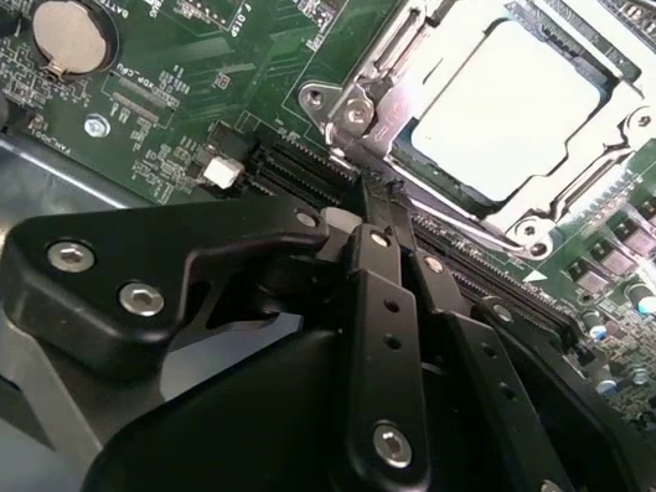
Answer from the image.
I want the one farther from the camera, the surface at x=326, y=358 or the thin metal windowed cpu cover at x=434, y=37.
Answer: the thin metal windowed cpu cover at x=434, y=37
Calculate the distance from the thin metal windowed cpu cover at x=434, y=37 to the surface at x=180, y=202.
Answer: 3.9in
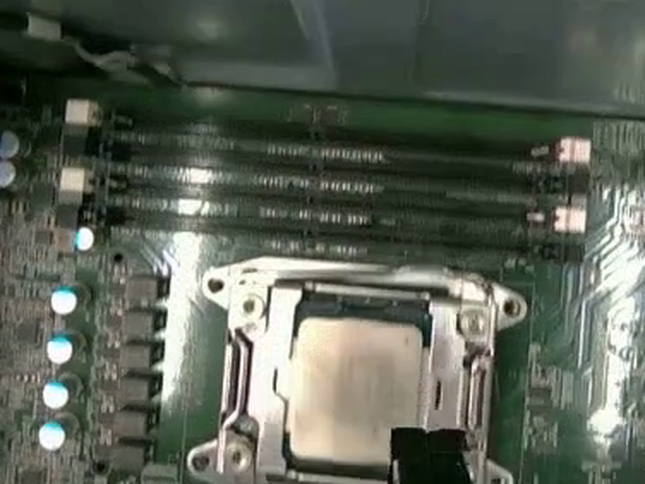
I want the one farther from the camera, the cpu cover at x=237, y=371 or the surface at x=398, y=23.
Answer: the cpu cover at x=237, y=371
Calculate the distance from the surface at x=402, y=412 to the cpu cover at x=237, y=371.
Answer: 2.1in
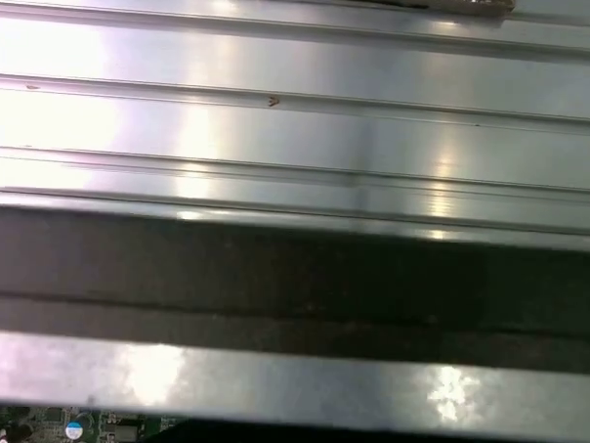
Calculate the distance from the surface at x=488, y=174 to the ribbed table at x=302, y=131.
Answer: 4.3in
